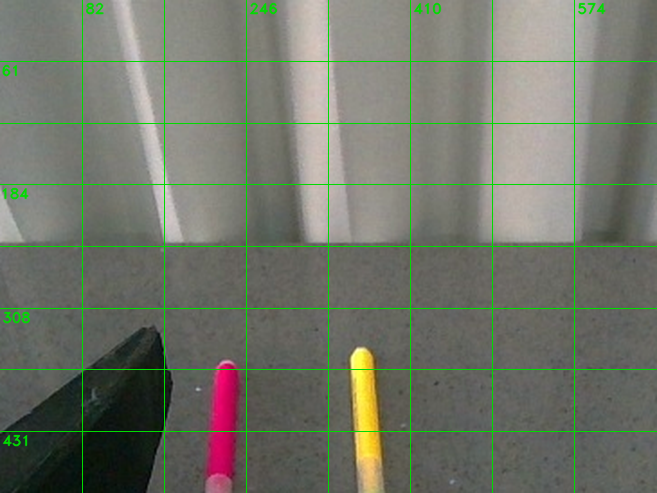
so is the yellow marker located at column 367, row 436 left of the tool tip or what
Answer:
yes
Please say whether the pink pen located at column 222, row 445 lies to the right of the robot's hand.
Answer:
no
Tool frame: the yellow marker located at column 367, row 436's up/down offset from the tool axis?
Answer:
down 28.2 cm
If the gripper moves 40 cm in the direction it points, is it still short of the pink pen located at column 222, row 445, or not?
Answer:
no
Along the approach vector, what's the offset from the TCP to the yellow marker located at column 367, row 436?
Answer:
roughly 23.1 cm
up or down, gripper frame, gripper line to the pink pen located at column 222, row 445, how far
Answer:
down 28.0 cm
